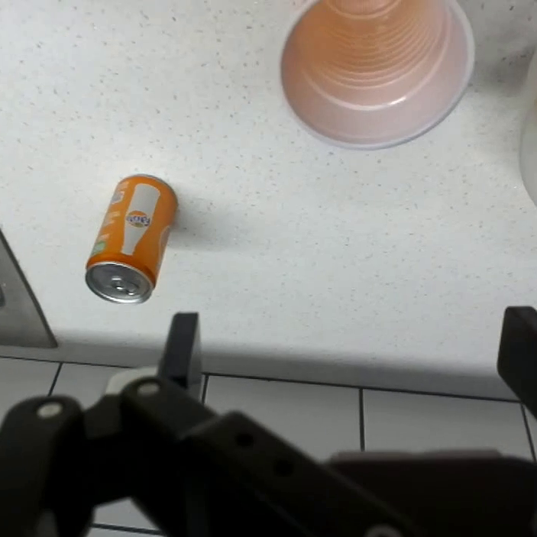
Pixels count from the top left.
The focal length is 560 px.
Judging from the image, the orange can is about 11.7 cm long.
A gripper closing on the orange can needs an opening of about 5.6 cm.
